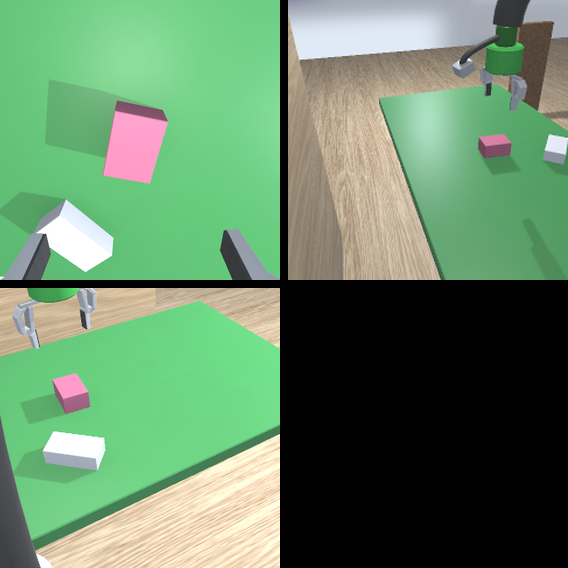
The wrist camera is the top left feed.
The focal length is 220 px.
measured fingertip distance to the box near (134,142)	11 centimeters
